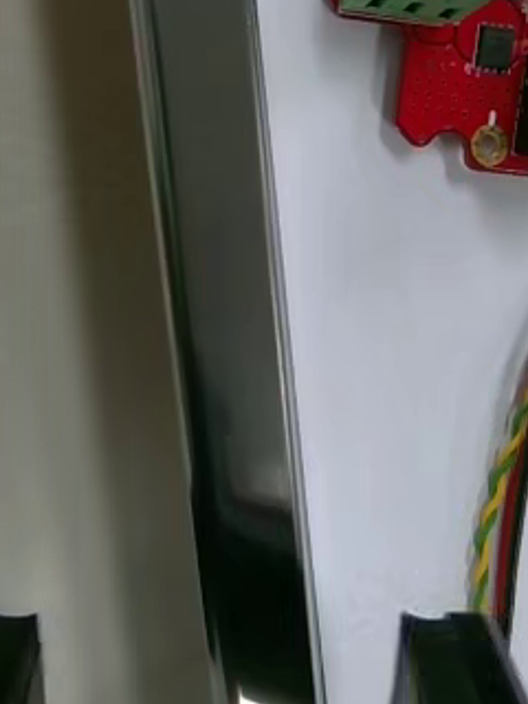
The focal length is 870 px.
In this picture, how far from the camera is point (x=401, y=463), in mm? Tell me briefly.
142mm or so.
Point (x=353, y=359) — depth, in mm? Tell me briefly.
Depth: 133mm.
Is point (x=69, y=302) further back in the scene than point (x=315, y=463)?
nope
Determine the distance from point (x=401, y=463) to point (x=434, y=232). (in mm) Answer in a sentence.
I'd say 37mm.
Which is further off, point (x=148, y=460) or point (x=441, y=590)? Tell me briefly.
point (x=441, y=590)
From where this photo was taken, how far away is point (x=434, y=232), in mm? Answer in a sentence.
I'd estimate 132mm.
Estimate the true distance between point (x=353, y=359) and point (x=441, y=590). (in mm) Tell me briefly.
~46mm
